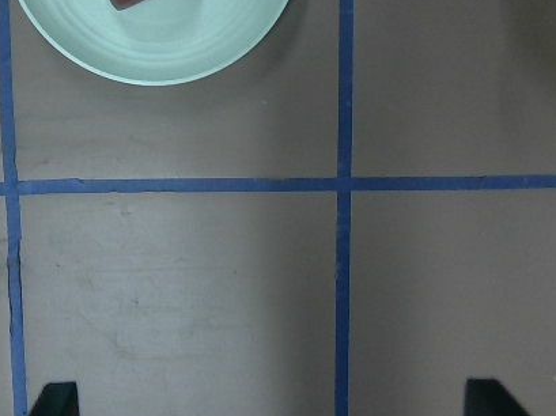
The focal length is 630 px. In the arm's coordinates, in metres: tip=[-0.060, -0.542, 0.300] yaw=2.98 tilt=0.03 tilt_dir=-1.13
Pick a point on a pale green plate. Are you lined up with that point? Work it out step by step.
Pale green plate: at (180, 37)
Going straight down, the gripper lands at: (243, 215)
Error right in the picture: about -0.044 m
Error up in the picture: about 0.128 m
Picture right, in the arm's axes = (cos(yaw), sin(yaw)) = (cos(2.98), sin(2.98)) = (-0.987, 0.161)
Picture up, in the arm's axes = (-sin(yaw), cos(yaw)) = (-0.161, -0.987)
Move = error right * picture right + error up * picture up = -0.044 * (-0.987, 0.161) + 0.128 * (-0.161, -0.987) = (0.023, -0.133) m
New position = tip + move = (-0.060, -0.542) + (0.023, -0.133) = (-0.037, -0.675) m
Length of the move = sqrt(0.023^2 + (-0.133)^2) = 0.135 m
Lined up (within 0.02 m)? 0.135 >= 0.02, so no
